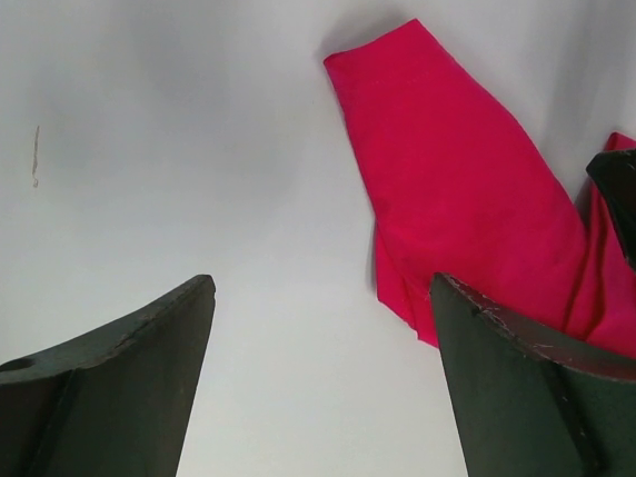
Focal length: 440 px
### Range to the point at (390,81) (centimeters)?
About 20.6 centimeters

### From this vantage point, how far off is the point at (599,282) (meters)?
About 0.275 meters

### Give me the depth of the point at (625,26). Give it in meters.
About 0.242 meters

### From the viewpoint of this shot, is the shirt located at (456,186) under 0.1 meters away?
Nope

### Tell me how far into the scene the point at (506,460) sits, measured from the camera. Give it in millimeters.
About 89 millimeters

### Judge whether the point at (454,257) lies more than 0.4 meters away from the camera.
Nope

